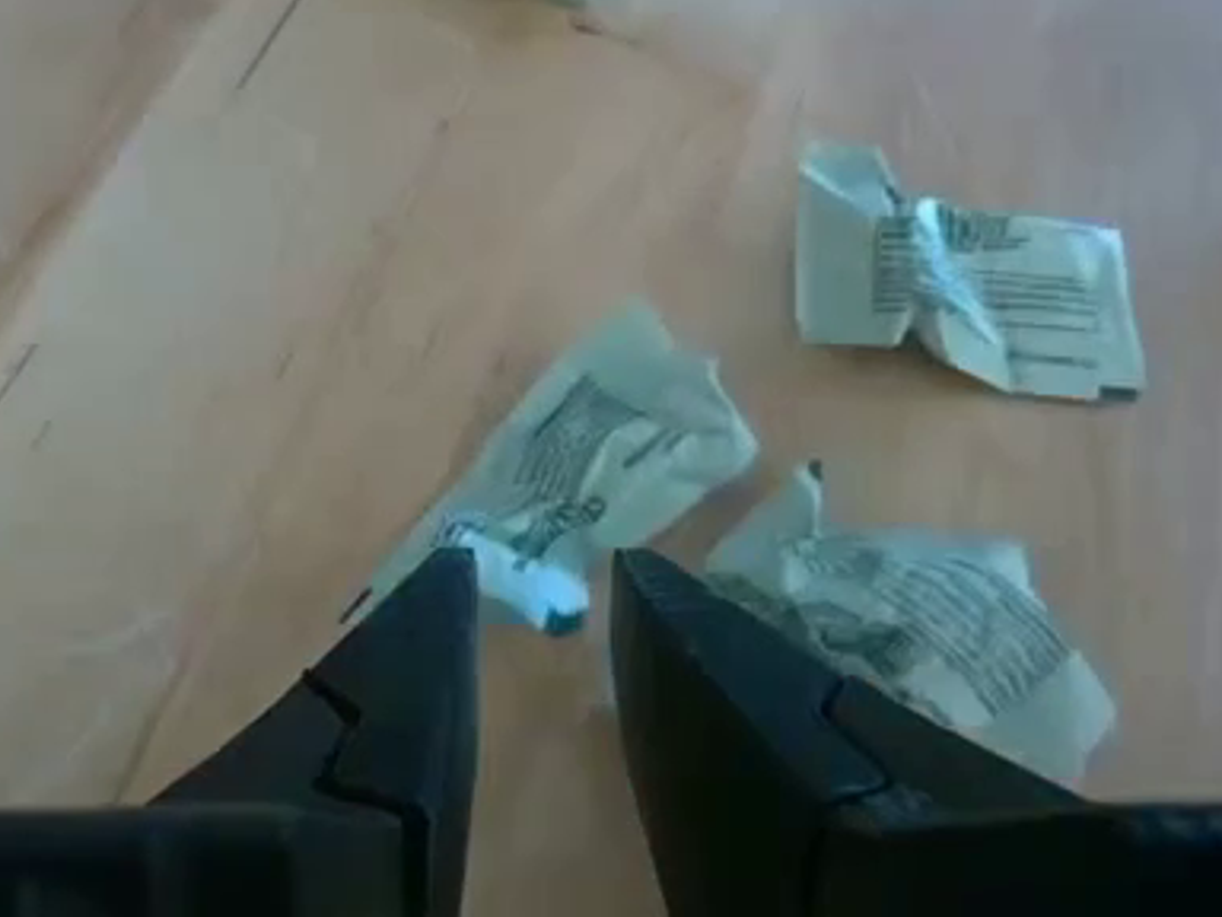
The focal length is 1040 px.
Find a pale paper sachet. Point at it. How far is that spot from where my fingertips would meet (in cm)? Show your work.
Where the fingertips would meet: at (571, 605), depth ≈ 10.9 cm
Pale paper sachet: at (1000, 284), depth ≈ 15.1 cm
Forward = object depth - fingertip depth = 15.1 - 10.9 = 4.2 cm
Right of the fingertips ≈ 6.7 cm
Down from the fingertips ≈ -3.9 cm
Distance = sqrt(forward^2 + right^2 + down^2) = sqrt(4.2^2 + 6.7^2 + (-3.9)^2) = 8.8 cm
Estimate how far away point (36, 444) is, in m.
0.142
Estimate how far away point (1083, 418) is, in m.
0.148
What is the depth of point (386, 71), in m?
0.170
